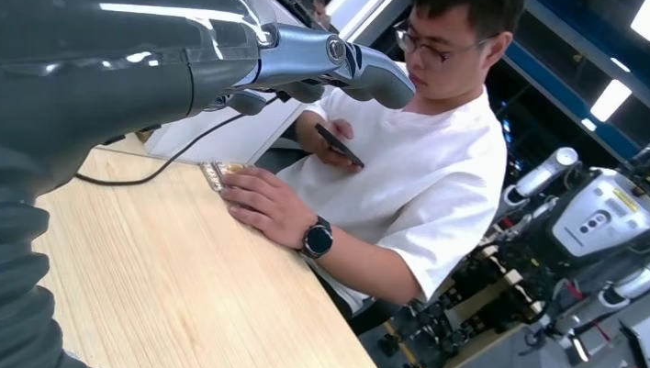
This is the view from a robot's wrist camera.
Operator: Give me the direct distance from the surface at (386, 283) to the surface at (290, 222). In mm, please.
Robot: 190
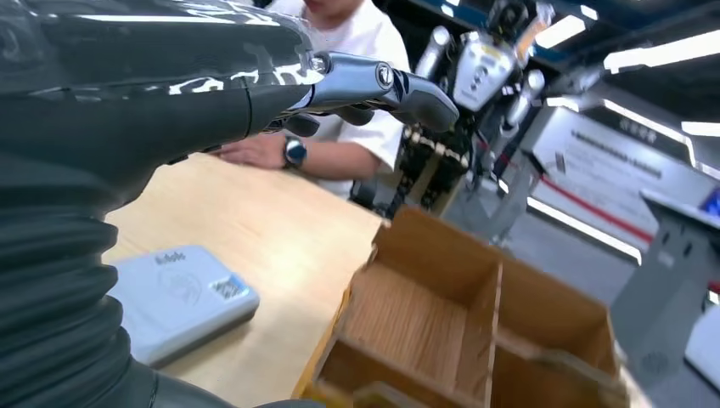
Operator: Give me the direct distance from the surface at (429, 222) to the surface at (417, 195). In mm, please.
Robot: 1913
